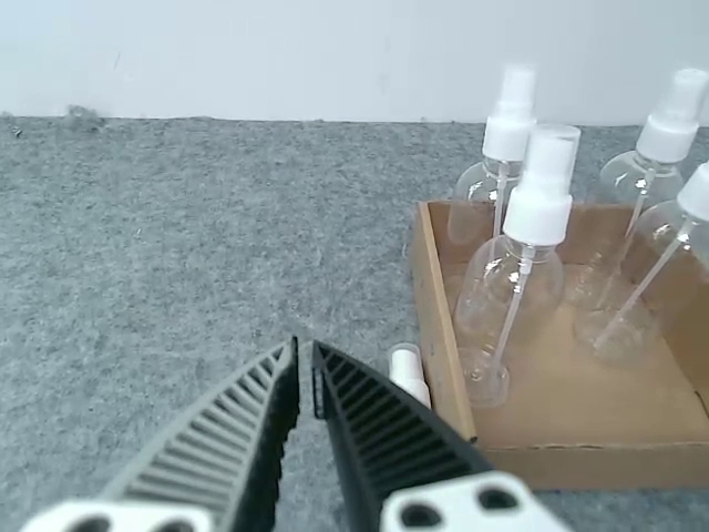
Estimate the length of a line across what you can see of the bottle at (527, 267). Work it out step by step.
Physical size ~ 4.0 cm
Edge pixels: (482, 246), (563, 285)
Size in the image = sqrt((563 - 482)**2 + (285 - 246)**2) = 90 px
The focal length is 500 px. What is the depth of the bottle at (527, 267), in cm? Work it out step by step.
Depth = focal length * physical size / size in the image = 500 * 4.0 / 90 = 22.2 cm
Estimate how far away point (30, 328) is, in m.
0.309
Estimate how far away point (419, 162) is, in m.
0.471
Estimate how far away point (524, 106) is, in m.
0.242
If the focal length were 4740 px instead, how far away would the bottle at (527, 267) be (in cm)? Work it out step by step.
Depth = focal length * physical size / size in the image = 4740 * 4.0 / 90 = 210.7 cm
